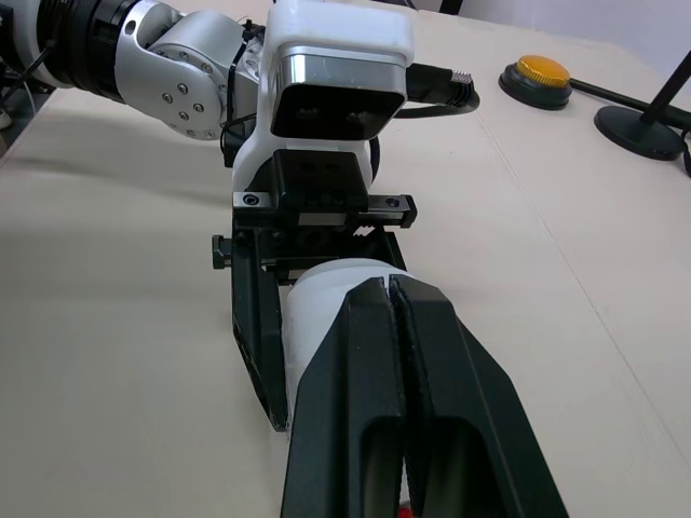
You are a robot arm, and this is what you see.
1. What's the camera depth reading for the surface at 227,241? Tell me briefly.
6.7 in, roughly.
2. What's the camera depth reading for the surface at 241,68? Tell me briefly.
8.2 in, roughly.
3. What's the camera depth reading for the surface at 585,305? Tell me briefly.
11.1 in, roughly.
